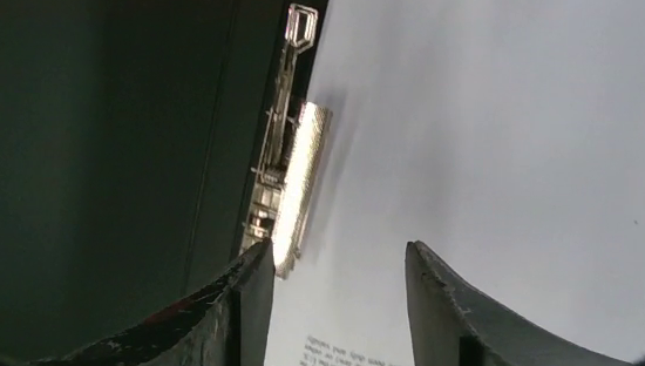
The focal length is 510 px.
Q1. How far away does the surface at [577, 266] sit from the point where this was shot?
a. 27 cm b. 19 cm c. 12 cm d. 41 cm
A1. b

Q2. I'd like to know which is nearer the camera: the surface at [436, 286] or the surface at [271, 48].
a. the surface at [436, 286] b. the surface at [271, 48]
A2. a

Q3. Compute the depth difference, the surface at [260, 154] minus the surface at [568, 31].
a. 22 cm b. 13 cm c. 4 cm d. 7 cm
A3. c

